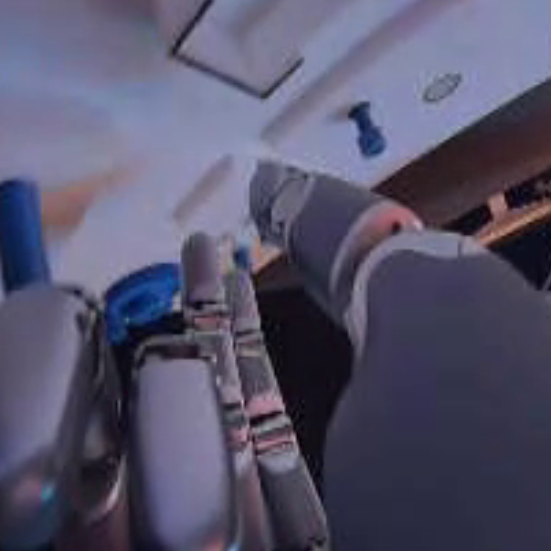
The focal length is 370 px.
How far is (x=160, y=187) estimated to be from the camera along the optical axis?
0.583 feet

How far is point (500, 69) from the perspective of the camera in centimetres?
18.9

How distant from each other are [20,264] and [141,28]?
0.066 metres

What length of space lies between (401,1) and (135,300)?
226mm

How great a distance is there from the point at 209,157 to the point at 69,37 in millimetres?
89

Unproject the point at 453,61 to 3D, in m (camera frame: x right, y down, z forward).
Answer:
(0.086, -0.090, 0.163)

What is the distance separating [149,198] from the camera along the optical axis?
0.593 feet

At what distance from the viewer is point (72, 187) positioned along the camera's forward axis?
5.62 inches

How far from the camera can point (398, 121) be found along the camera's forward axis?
202 mm

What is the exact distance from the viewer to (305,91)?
15.8 centimetres

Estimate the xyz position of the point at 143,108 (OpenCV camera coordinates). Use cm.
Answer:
(-4.8, -4.9, 12.7)

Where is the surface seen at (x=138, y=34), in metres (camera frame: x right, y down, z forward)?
(-0.042, -0.057, 0.100)

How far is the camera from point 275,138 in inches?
6.95

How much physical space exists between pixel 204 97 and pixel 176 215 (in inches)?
3.24

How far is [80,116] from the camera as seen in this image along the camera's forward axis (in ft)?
0.378

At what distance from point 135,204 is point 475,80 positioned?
0.646 ft

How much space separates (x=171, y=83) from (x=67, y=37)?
4.0cm

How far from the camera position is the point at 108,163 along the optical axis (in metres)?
0.142
